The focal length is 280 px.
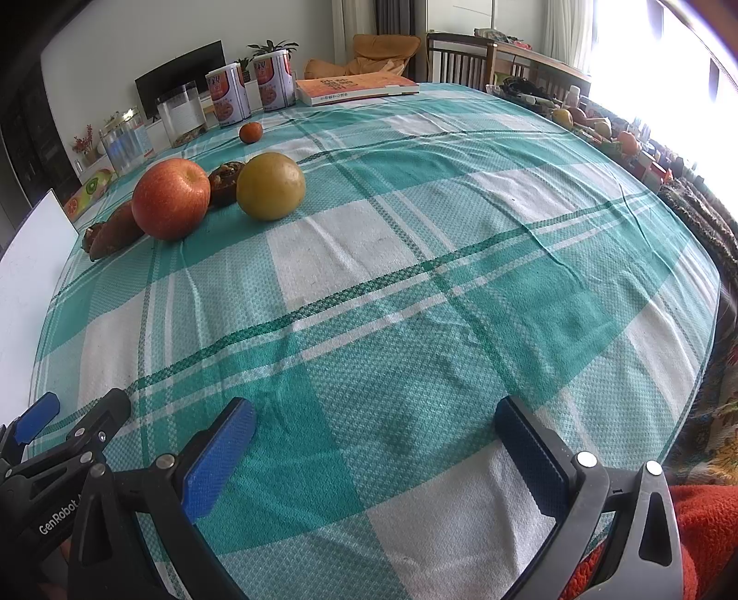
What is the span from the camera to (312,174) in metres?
0.220

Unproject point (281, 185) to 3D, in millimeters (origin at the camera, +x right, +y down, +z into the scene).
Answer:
(-59, -84, 160)

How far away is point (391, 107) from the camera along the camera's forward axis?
338 mm

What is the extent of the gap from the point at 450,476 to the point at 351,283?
0.103 m

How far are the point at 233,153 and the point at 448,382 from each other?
0.350 m

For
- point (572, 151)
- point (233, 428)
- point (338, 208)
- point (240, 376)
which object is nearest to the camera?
point (233, 428)

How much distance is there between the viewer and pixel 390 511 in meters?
0.087

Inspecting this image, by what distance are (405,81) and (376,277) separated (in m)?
0.501

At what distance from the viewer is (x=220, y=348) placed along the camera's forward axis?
0.127 m

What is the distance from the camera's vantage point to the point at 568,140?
1.001ft

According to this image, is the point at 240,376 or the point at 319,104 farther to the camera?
the point at 319,104

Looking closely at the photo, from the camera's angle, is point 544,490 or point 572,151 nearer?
point 544,490

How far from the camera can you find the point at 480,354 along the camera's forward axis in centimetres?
12.2

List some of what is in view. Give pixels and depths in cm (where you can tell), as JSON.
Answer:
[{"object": "dark fruit", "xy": [225, 183], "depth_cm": 19.1}, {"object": "apple", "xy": [170, 204], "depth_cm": 14.9}, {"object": "yellow-green fruit", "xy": [271, 185], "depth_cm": 15.8}, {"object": "small orange fruit", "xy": [251, 133], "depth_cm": 28.1}, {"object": "red sleeve", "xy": [701, 530]}]

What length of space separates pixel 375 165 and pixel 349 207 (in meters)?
0.070

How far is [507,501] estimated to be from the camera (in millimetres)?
85

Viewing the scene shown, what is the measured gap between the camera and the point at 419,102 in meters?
0.357

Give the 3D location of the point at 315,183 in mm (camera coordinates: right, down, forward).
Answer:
(-48, -110, 211)
